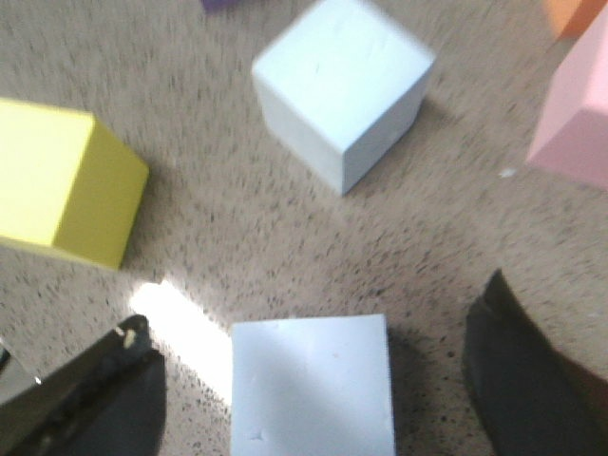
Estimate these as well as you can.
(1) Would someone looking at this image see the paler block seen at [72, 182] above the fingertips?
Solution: Yes.
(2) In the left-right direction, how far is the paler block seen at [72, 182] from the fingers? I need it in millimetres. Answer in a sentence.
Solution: For the fingers to line up with the paler block seen at [72, 182], the hand should shift 103 mm to the left.
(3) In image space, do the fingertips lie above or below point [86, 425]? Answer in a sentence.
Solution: The fingertips appear above point [86, 425] in the photo.
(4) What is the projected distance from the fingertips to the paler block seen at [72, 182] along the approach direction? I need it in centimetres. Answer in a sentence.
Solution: Along the gripper's pointing direction, the paler block seen at [72, 182] lies ahead of the fingertips by 9.8 cm.
